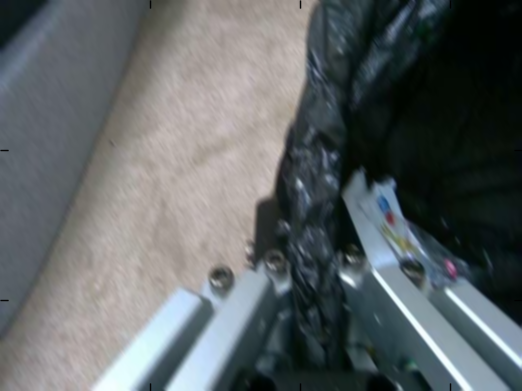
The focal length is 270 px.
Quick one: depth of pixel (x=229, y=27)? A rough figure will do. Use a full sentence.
Pixel (x=229, y=27) sits 67 centimetres from the camera.
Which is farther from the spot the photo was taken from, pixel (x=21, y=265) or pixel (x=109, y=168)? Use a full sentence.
In terms of distance to the camera, between pixel (x=21, y=265) and pixel (x=109, y=168) the larger belongs to pixel (x=109, y=168).
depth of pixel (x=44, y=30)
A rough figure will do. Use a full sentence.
Pixel (x=44, y=30) lies at roughly 41 centimetres from the camera.
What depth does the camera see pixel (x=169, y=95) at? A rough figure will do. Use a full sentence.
Measured from the camera, pixel (x=169, y=95) is 58 centimetres away.
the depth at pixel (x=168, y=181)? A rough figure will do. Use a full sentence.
The estimated depth of pixel (x=168, y=181) from the camera is 47 centimetres.
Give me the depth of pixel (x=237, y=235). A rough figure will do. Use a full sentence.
Pixel (x=237, y=235) sits 41 centimetres from the camera.
